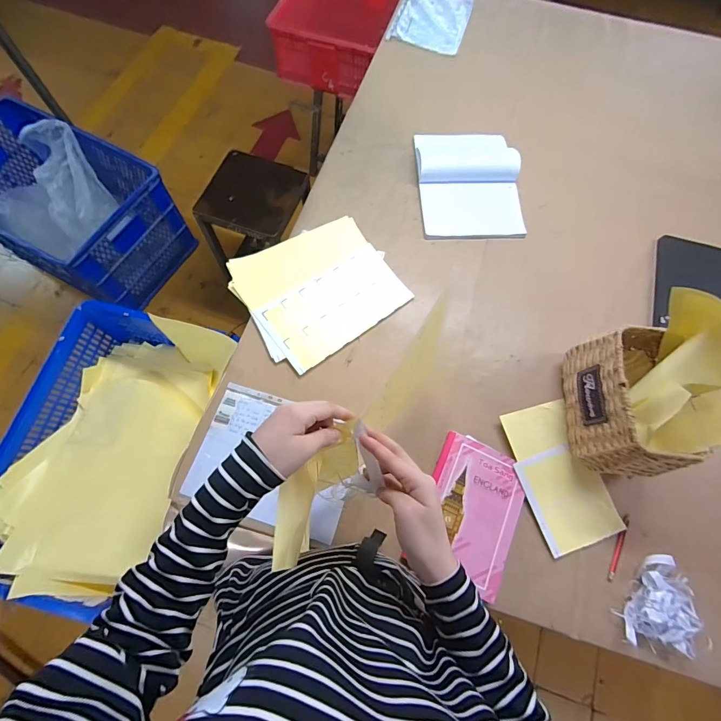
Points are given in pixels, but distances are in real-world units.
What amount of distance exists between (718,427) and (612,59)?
44.61 inches

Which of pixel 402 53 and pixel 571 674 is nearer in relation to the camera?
pixel 402 53

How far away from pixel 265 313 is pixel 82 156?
43.48 inches

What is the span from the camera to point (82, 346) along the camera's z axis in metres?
0.878

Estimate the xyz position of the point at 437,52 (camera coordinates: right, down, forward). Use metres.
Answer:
(0.227, -0.909, 1.101)

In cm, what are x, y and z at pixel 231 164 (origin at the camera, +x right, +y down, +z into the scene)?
(-42.5, -64.5, 122.7)

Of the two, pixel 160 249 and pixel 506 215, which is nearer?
pixel 506 215

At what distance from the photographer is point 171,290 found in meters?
1.543

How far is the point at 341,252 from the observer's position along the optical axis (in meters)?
0.860

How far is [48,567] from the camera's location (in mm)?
714

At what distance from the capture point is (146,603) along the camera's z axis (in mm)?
322

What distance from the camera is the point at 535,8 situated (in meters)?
1.151

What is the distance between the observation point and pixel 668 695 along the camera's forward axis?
121.7 cm

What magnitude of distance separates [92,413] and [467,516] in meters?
0.880

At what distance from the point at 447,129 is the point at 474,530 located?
97.4cm

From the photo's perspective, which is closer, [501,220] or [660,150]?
[501,220]

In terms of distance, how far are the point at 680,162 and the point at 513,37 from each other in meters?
0.612

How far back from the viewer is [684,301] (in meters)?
0.596

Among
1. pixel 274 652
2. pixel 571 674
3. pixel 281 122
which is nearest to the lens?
pixel 274 652

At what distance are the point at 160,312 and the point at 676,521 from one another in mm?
1720

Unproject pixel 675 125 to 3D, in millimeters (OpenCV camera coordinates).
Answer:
(891, -665, 1056)

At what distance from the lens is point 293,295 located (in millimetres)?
823

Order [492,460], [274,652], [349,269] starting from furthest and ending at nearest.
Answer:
[349,269], [492,460], [274,652]
